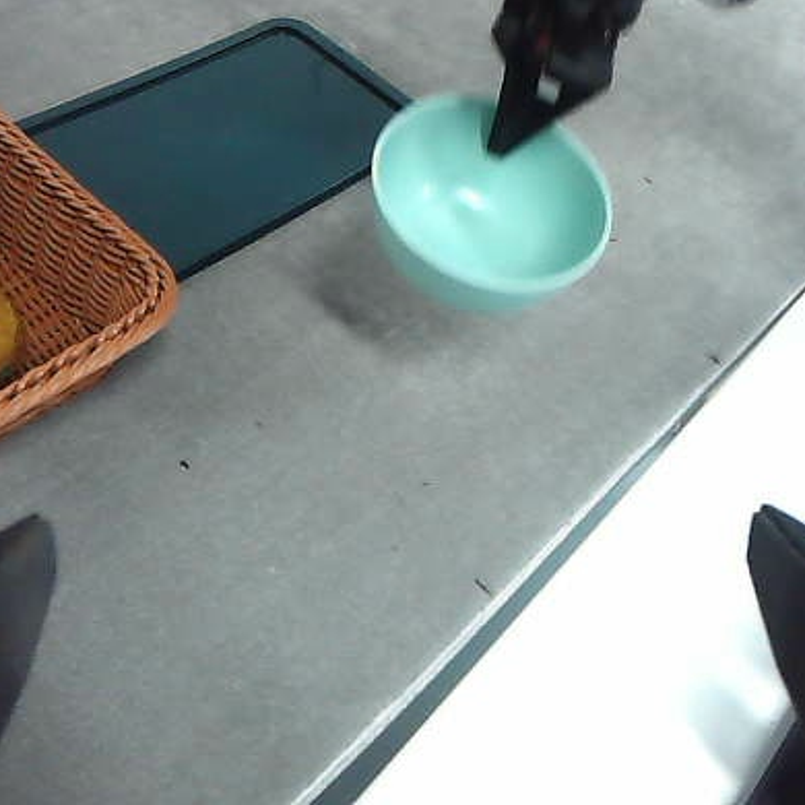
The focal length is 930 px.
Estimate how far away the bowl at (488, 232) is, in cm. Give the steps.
Physical size: about 12.9 cm
Opposite edges: (372, 170), (603, 247)
Size in pixels = sqrt((603 - 372)^2 + (247 - 170)^2) = 243 px
Depth = focal length * physical size / size in pixels = 930 * 12.9 / 243 = 49.4 cm
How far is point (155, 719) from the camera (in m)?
0.389
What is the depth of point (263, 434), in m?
0.485
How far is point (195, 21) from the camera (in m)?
0.709
